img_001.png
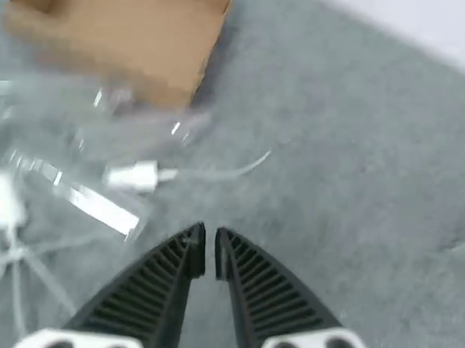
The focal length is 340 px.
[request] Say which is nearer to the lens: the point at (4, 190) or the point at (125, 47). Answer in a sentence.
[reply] The point at (4, 190) is the nearer one.
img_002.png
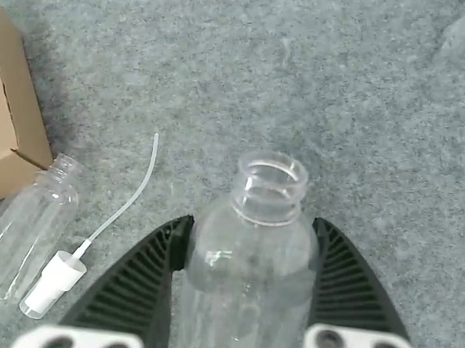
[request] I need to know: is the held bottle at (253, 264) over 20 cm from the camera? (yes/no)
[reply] No
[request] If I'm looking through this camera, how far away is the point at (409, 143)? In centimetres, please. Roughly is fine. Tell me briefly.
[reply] 28 cm.
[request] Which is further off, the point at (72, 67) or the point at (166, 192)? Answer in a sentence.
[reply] The point at (72, 67) is the farther one.
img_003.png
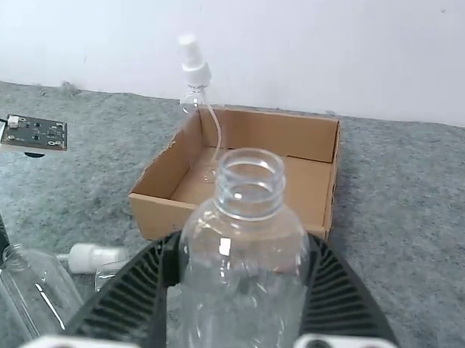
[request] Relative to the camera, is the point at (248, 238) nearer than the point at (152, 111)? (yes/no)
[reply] Yes
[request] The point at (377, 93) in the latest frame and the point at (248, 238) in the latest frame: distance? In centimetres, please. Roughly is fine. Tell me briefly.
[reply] Straight line: 38 cm.
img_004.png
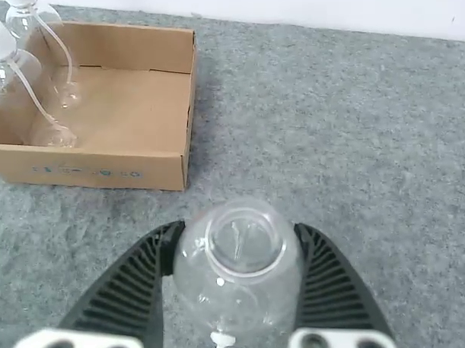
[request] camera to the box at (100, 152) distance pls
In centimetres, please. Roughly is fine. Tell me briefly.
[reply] 26 cm from the camera.
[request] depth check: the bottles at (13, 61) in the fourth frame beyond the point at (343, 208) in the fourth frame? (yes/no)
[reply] No
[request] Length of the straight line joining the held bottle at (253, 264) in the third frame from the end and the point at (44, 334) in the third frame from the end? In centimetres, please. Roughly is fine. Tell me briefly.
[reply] Around 6 cm.
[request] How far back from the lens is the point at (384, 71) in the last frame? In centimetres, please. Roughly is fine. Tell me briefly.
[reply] 44 cm from the camera.
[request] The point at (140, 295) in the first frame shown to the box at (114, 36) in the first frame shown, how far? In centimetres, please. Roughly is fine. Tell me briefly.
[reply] approx 33 cm
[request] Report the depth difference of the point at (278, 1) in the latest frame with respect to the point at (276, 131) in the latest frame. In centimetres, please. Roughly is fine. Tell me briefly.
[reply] Close to 7 cm.
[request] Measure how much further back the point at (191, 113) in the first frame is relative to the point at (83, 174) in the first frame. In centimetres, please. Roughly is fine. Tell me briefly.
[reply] Around 5 cm, I think.
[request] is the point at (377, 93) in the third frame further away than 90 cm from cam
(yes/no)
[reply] No
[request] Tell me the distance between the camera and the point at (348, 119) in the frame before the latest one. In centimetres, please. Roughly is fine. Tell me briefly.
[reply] About 45 cm from the camera.
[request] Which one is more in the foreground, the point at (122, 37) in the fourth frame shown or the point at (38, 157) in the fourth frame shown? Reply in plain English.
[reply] Should be the point at (38, 157) in the fourth frame shown.
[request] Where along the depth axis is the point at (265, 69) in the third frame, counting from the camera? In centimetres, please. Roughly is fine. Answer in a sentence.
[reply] It's 46 cm away.
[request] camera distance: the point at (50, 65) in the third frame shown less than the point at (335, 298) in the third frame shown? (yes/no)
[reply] No
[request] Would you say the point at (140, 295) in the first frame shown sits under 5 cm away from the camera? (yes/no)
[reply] No
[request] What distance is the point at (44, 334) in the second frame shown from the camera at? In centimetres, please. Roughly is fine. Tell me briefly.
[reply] About 7 cm from the camera.
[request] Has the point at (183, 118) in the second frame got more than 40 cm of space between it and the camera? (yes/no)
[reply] No
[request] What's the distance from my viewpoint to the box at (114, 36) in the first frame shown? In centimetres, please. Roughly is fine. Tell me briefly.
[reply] Roughly 36 cm from the viewpoint.
